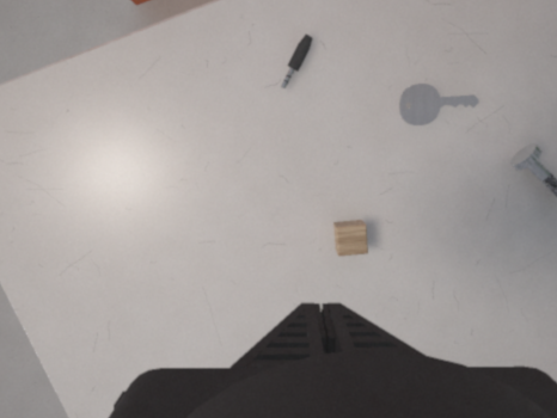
Query: If I'm looking through this camera, how far away is the plug at (298, 57), in centimetres? Number only.
Result: 27.6
Query: So how far away from us is the block at (350, 238) in this picture, in centimetres? Number only.
Result: 28.1
Query: Quick sanity check: the surface at (521, 280) more than 50 cm out from the camera? (yes/no)
Result: No
Query: Depth reading at the surface at (61, 226), in centimetres? Number only.
Result: 30.7
Query: Now find how far the key at (428, 103) is from the block at (350, 238). [centimetres] Number only.
Result: 10.3
Query: Range to the key at (428, 103), in centimetres? Number only.
Result: 28.3
Query: please estimate depth for the bolt at (540, 171)
[centimetres] Number only.
Result: 27.7
